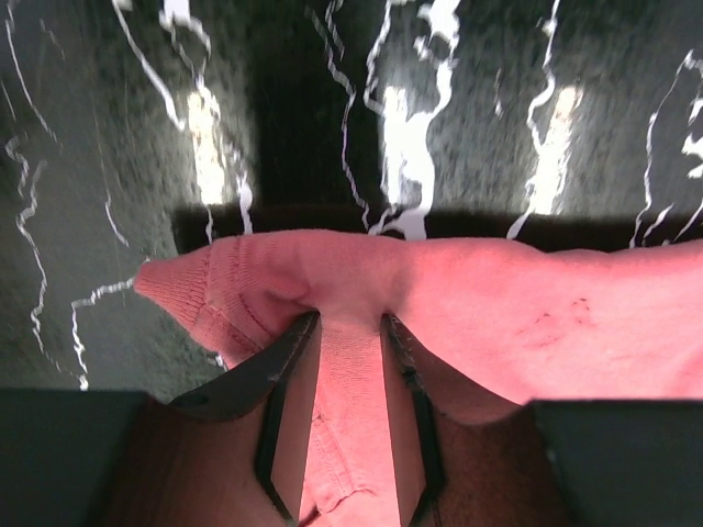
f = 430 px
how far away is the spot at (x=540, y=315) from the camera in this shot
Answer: 143 mm.
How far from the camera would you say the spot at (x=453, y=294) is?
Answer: 136 mm.
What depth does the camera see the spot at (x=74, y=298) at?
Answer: 138 mm.
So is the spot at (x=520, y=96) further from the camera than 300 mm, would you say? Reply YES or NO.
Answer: NO.
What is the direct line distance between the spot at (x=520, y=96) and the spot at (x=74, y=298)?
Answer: 150 mm.
